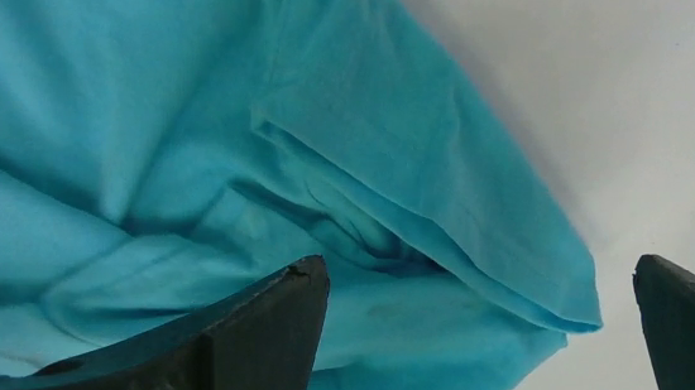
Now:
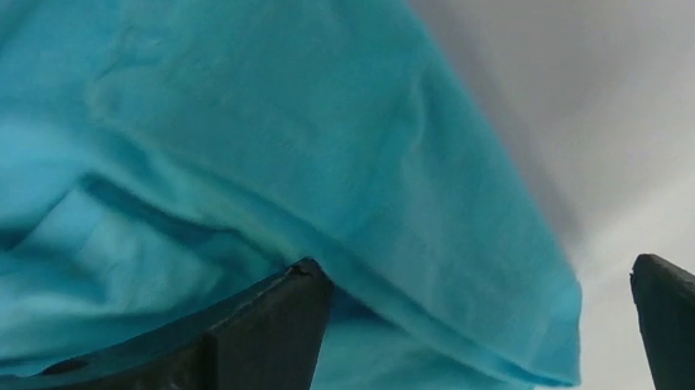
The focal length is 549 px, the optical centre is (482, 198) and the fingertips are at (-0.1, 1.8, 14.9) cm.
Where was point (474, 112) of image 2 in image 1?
[491, 112]
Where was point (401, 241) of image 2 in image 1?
[453, 211]
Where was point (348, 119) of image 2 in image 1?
[409, 122]
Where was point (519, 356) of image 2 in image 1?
[551, 306]
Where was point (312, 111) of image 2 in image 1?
[386, 117]
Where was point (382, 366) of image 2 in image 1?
[446, 314]
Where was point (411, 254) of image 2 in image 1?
[461, 221]
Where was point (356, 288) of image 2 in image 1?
[425, 245]
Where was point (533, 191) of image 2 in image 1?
[541, 176]
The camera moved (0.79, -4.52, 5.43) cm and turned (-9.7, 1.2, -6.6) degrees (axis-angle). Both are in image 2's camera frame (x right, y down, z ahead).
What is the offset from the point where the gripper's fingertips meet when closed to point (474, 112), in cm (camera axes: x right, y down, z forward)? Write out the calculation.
In image 1: (491, 112)
Lens distortion: small
With the camera's turn undone = (491, 112) rotated by (9.7, -1.2, 6.6) degrees = (495, 14)
Parallax in y = 14 - 112 = -98 px
Pixels from centre = 14 - 198 = -184 px
Depth = (focal length · move down - pixels from centre · move ahead) / parallax = (549 · (-4.52) - (-184) · 5.43) / (-98) = (-2481.48 - (-999.12)) / (-98) = -1482.36 / (-98) = 15.1 cm
Right of the camera = (x - centre x) · depth / focal length = (474 - 482) · 15.1 / 549 = -0.2 cm
Down from the camera = (y - centre y) · depth / focal length = (112 - 198) · 15.1 / 549 = -2.4 cm
Offset = (right, down, depth) - fingertips = (-0.2, -2.4, 15.1) - (-0.1, 1.8, 14.9) = (-0.1, -4.2, 0.2) cm
Is that point where the fingertips would close? no
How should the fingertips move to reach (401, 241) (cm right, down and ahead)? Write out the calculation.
In image 1: (453, 211)
Lens distortion: small
With the camera's turn undone = (453, 211) rotated by (9.7, -1.2, 6.6) degrees = (445, 113)
Parallax in y = 113 - 241 = -128 px
Pixels from centre = 113 - 198 = -85 px
Depth = (focal length · move down - pixels from centre · move ahead) / parallax = (549 · (-4.52) - (-85) · 5.43) / (-128) = (-2481.48 - (-461.55)) / (-128) = -2019.93 / (-128) = 15.8 cm
Right of the camera = (x - centre x) · depth / focal length = (401 - 482) · 15.8 / 549 = -2.3 cm
Down from the camera = (y - centre y) · depth / focal length = (241 - 198) · 15.8 / 549 = 1.2 cm
Offset = (right, down, depth) - fingertips = (-2.3, 1.2, 15.8) - (-0.1, 1.8, 14.9) = (-2.2, -0.6, 0.9) cm
Is that point where the fingertips would close? maybe
